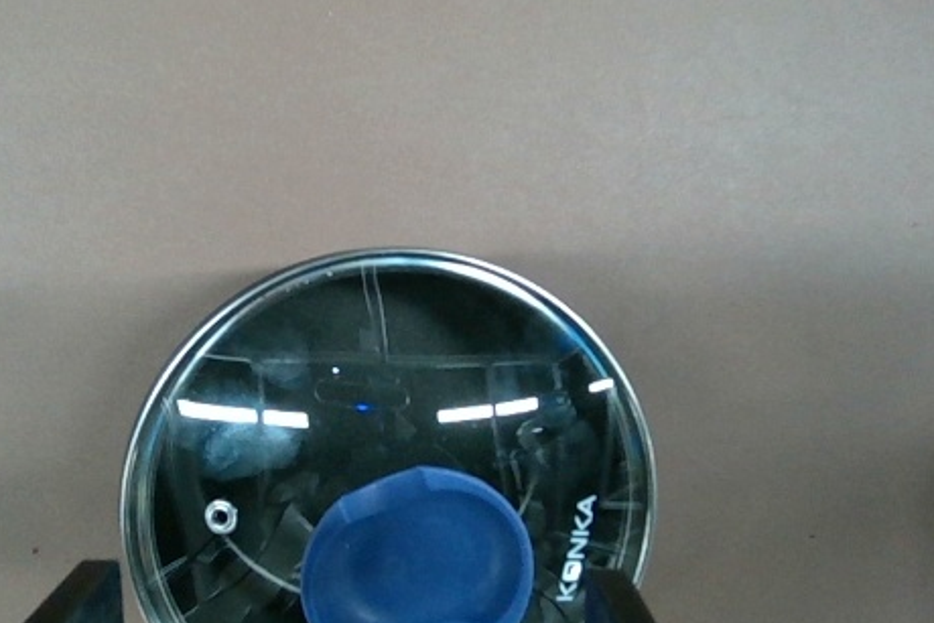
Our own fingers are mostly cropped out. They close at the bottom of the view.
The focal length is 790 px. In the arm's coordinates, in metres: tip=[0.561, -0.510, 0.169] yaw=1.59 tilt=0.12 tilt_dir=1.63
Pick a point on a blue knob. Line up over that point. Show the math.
Blue knob: at (419, 581)
Going straight down, the gripper lands at: (345, 539)
Gap right in the picture ≈ 0.019 m
Gap up in the picture ≈ -0.013 m
Picture right, in the arm's axes = (cos(yaw), sin(yaw)) = (cos(1.59), sin(1.59)) = (-0.019, 1.000)
Picture up, in the arm's axes = (-sin(yaw), cos(yaw)) = (-1.000, -0.019)
Move = gap right × picture right + gap up × picture up = 0.019 × (-0.019, 1.000) + (-0.013) × (-1.000, -0.019) = (0.013, 0.019) m
Target = tip + move = (0.561, -0.510) + (0.013, 0.019) = (0.574, -0.491) m
Distance to move = √(0.013² + 0.019²) = 0.023 m
Lined up to begin with (within 0.02 m)? 0.023 ≥ 0.02, so no
